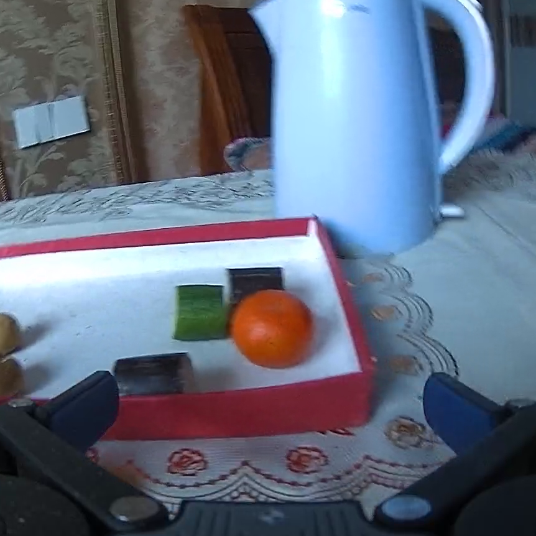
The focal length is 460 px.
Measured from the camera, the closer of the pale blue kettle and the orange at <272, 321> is the orange.
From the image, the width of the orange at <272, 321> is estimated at 4.3cm.
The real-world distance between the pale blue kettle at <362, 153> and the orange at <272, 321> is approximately 18.1cm.
